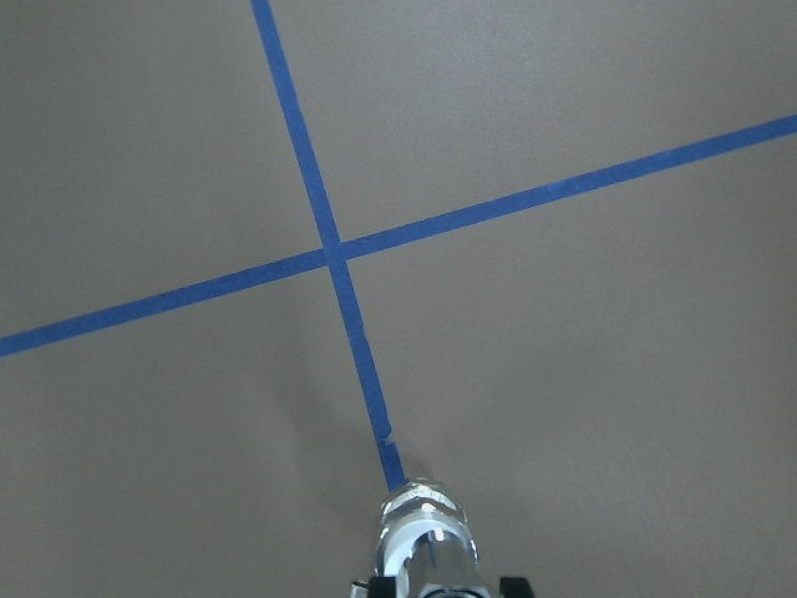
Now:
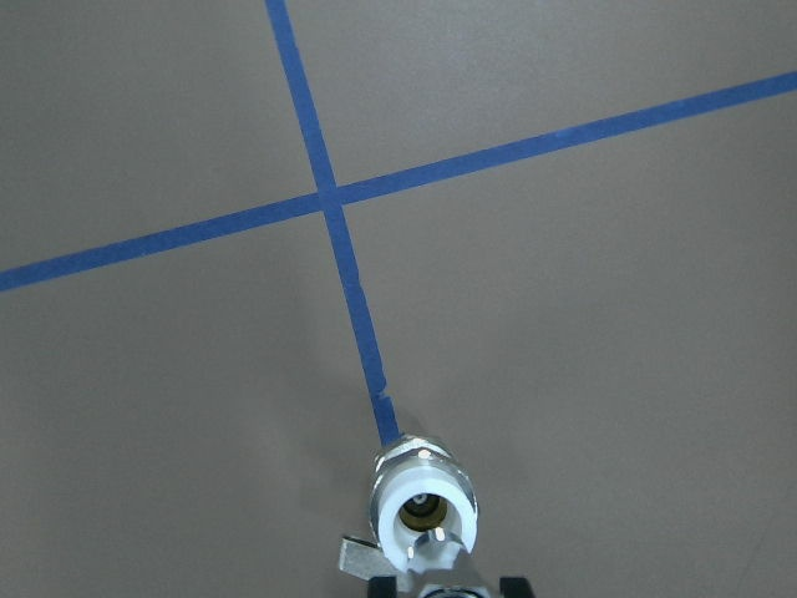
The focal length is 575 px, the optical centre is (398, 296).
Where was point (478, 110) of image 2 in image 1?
[474, 166]
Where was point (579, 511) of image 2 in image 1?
[581, 550]
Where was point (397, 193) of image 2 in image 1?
[398, 247]
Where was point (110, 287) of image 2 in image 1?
[128, 343]
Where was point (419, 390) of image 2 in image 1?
[423, 436]
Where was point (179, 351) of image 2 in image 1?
[194, 404]
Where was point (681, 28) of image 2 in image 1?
[666, 81]
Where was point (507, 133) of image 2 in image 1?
[502, 187]
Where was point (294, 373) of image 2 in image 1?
[304, 421]
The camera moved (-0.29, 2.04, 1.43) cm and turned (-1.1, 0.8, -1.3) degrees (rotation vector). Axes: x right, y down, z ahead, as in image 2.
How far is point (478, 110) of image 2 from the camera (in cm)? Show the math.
In image 1: (474, 166)
Lens distortion: small
Corrected for the turn = (474, 166) rotated by (1.1, -0.8, 1.3) degrees = (469, 156)
Shift in y = 156 - 110 = 46 px
Pixels from centre = 156 - 296 = -140 px
Depth = (focal length · move down - pixels from centre · move ahead) / shift = (575 · 2.04 - (-140) · 1.43) / 46 = (1173 - (-200.2)) / 46 = 1373.2 / 46 = 29.9 cm
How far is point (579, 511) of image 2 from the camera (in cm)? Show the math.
In image 1: (581, 550)
Lens distortion: small
Corrected for the turn = (581, 550) rotated by (1.1, -0.8, 1.3) degrees = (565, 540)
Shift in y = 540 - 511 = 29 px
Pixels from centre = 540 - 296 = 244 px
Depth = (focal length · move down - pixels from centre · move ahead) / shift = (575 · 2.04 - 244 · 1.43) / 29 = (1173 - 348.92) / 29 = 824.08 / 29 = 28.4 cm
